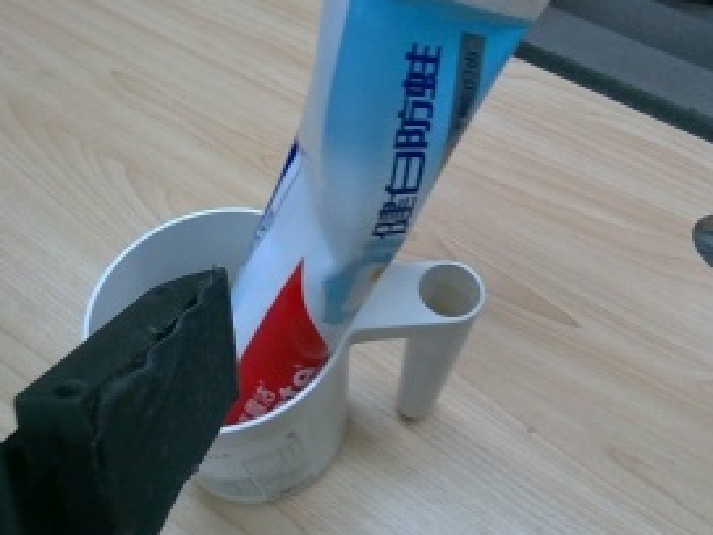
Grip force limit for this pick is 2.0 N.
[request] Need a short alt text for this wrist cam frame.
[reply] A robot gripper's view of a tabletop scene with a few everyday bathroom items.
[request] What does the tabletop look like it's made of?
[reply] light wood or wood-look laminate
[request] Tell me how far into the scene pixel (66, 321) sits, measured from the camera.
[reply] about 280 mm
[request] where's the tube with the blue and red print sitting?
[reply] It's standing at a slant in the pale cup.
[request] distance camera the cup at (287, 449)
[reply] about 181 mm
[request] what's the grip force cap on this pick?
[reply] The grip force is capped at 2.0 N.
